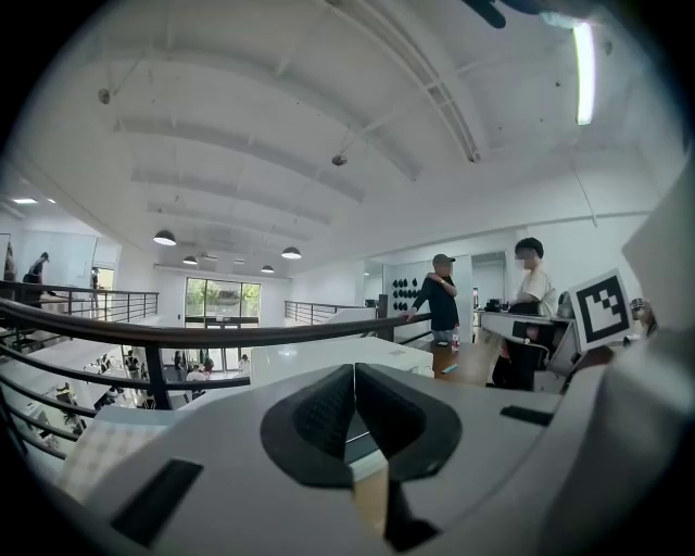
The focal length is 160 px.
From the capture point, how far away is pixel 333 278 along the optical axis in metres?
4.900

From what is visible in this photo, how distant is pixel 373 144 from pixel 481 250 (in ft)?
10.625

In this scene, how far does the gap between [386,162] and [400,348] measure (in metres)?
3.238

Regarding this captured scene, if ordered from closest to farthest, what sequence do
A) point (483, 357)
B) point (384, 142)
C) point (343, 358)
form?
point (343, 358)
point (483, 357)
point (384, 142)

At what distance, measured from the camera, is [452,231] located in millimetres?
2260

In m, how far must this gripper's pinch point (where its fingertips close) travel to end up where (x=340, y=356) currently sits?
0.327

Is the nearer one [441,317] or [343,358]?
[343,358]

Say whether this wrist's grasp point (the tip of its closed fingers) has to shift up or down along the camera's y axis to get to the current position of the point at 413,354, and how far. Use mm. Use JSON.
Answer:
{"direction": "down", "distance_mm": 143}

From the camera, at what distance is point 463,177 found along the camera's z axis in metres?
2.111

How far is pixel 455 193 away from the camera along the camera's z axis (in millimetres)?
2228

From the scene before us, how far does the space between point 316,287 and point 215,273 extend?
157.80 inches

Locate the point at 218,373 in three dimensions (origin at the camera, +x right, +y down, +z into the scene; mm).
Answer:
(-5043, 3611, 4830)

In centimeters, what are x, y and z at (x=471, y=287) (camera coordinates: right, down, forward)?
(295.1, 17.9, 341.8)

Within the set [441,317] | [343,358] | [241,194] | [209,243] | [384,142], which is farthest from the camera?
[209,243]

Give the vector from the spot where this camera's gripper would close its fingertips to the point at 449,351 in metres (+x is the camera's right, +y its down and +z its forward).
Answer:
(0.836, 0.554, 1.091)

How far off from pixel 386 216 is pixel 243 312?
635.7cm

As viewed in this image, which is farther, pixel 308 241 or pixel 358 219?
pixel 308 241

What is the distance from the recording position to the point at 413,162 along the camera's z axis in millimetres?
2459

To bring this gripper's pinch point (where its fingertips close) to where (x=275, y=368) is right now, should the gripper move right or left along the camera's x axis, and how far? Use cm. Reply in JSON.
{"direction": "left", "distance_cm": 15.9}

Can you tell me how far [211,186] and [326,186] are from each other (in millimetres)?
2737

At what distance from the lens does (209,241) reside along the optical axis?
4947 mm

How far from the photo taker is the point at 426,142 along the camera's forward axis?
6.545 ft

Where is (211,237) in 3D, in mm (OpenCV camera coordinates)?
(-5041, -1558, 4848)

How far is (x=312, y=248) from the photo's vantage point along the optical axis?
561.3cm

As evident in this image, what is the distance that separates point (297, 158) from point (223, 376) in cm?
731.5

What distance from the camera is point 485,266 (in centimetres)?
485.9

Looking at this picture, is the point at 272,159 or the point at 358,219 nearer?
the point at 272,159
